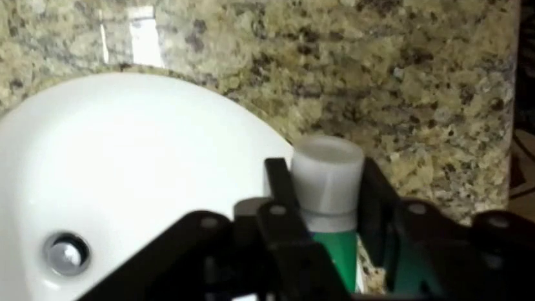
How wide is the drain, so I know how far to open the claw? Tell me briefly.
1.3 in or so.
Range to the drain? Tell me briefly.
It's 13.5 in away.
